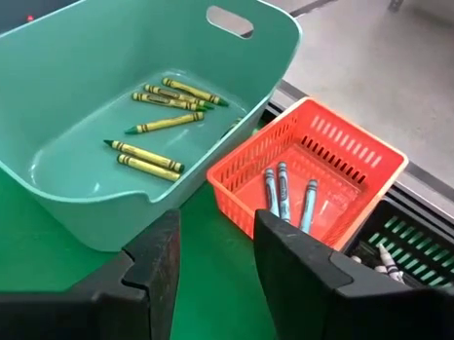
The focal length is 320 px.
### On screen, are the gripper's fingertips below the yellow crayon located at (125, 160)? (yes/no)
Yes

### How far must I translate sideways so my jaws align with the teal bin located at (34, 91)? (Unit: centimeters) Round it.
left by 16

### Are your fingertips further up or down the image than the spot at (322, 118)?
Down

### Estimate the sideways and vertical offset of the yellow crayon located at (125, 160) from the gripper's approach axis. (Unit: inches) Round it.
left by 3 / down by 2

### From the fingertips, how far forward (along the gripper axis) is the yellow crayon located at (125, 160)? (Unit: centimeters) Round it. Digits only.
21

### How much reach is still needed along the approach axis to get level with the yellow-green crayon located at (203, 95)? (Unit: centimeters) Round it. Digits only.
30

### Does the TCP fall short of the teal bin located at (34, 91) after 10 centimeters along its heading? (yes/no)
Yes

